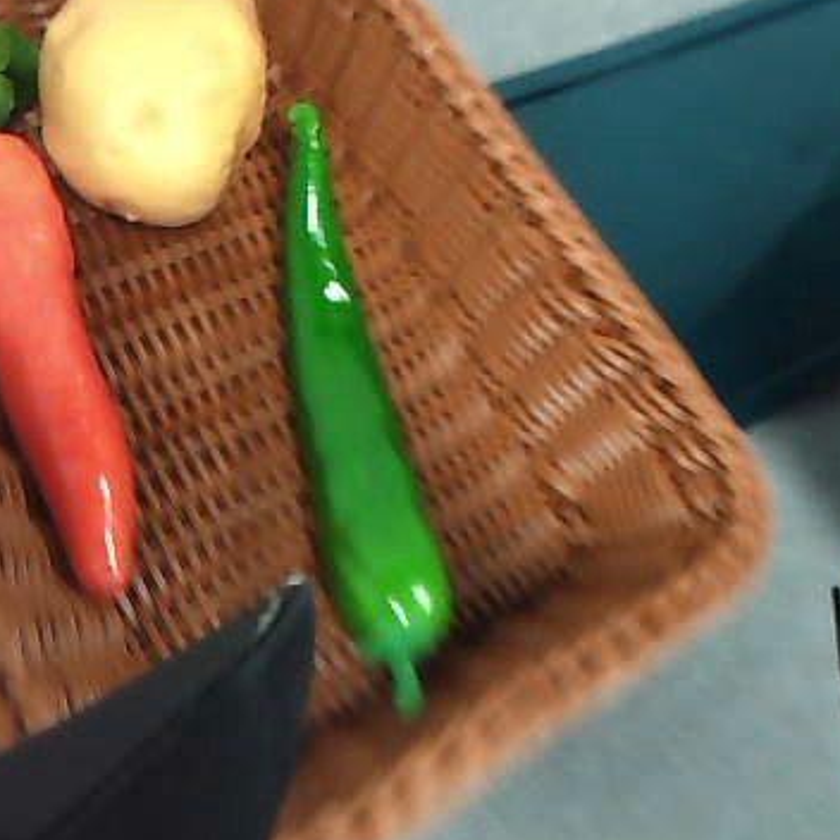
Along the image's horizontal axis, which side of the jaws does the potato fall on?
left

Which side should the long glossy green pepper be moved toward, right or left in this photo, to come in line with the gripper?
right

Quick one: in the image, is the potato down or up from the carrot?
up

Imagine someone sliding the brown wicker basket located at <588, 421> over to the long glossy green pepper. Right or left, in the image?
left

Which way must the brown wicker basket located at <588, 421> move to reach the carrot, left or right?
left

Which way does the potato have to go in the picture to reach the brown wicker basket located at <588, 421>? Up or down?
down

